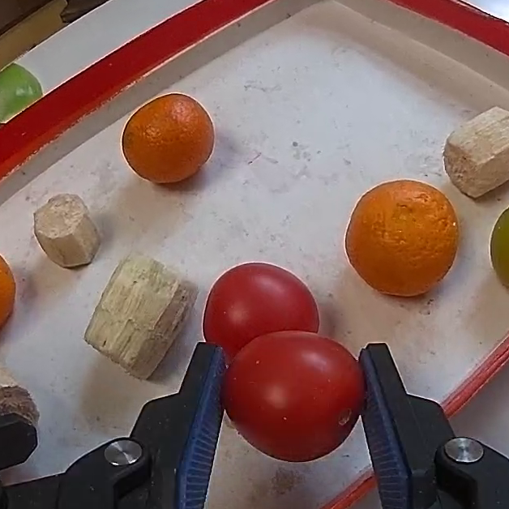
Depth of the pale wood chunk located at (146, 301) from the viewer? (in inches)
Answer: Approx. 5.6 inches.
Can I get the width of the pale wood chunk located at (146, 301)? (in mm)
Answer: Approx. 26 millimeters.
